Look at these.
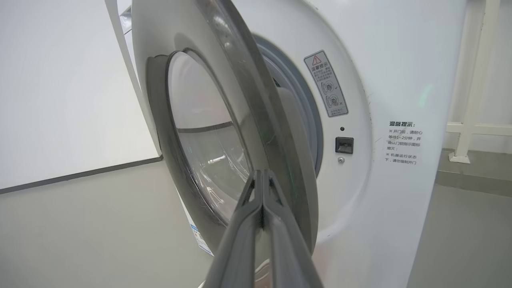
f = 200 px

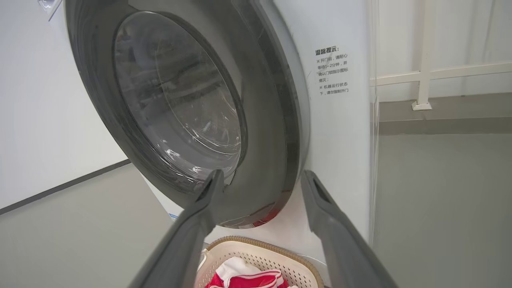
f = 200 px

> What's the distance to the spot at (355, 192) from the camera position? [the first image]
11.2 inches
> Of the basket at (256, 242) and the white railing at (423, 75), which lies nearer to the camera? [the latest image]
The basket
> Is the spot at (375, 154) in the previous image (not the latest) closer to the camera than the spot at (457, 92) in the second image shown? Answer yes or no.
Yes
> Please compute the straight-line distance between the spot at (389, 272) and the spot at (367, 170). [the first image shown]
6.4 inches
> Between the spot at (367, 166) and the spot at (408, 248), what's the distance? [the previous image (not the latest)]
4.7 inches
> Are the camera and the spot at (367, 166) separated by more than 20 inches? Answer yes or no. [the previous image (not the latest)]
No
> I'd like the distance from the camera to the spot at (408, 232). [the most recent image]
19.8 inches
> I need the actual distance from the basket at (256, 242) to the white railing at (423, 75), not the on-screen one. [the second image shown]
42.8 inches
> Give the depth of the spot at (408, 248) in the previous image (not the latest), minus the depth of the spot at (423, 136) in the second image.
-21.9 inches
